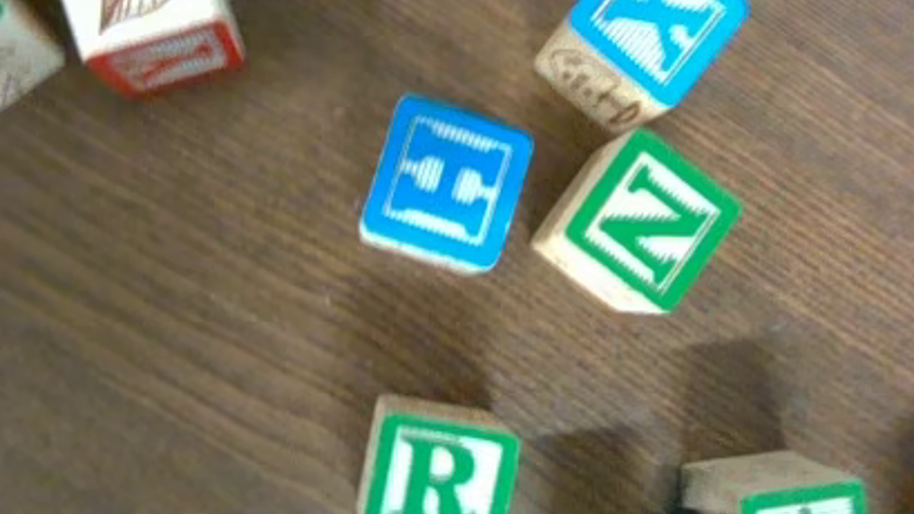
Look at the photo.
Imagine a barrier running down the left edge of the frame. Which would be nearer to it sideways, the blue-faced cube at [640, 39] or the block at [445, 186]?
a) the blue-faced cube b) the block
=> b
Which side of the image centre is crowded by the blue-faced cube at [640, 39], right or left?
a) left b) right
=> b
